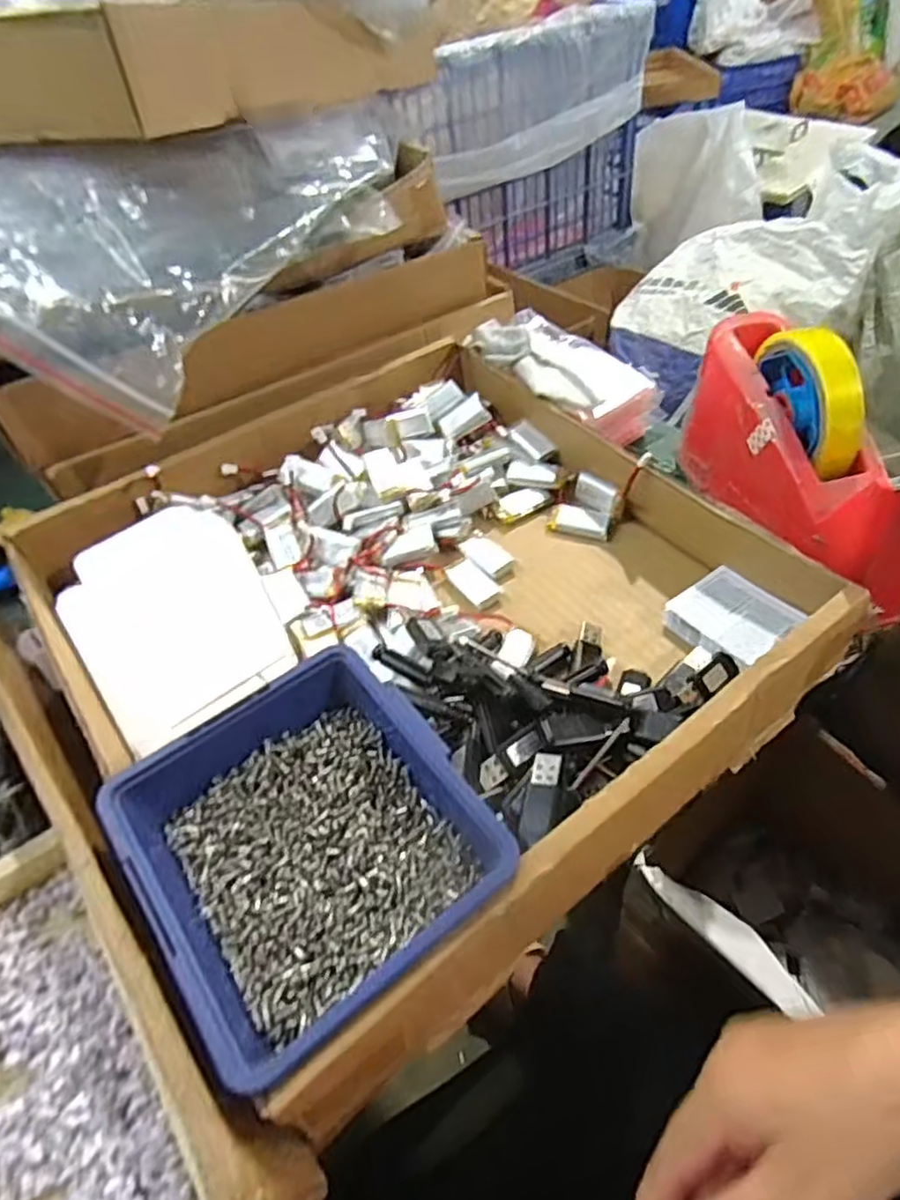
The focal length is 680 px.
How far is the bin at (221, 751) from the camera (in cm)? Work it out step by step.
Edge pixels: (163, 957), (445, 744)
True size ≈ 15.0 cm
Apparent size = sqrt((445 - 163)^2 + (957 - 744)^2) = 353 px
Depth = focal length * true size / apparent size = 680 * 15.0 / 353 = 28.9 cm
